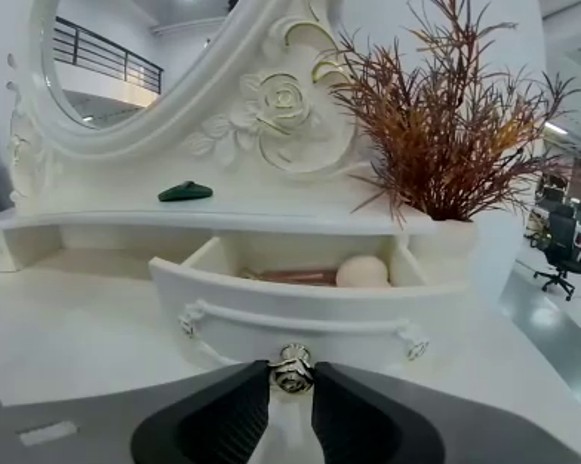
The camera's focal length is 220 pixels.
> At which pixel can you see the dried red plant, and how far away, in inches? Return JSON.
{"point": [448, 126], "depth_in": 6.1}
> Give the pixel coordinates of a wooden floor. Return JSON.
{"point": null}
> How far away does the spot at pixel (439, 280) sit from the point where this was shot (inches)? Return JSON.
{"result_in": 8.1}
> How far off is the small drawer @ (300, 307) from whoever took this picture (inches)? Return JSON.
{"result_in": 4.1}
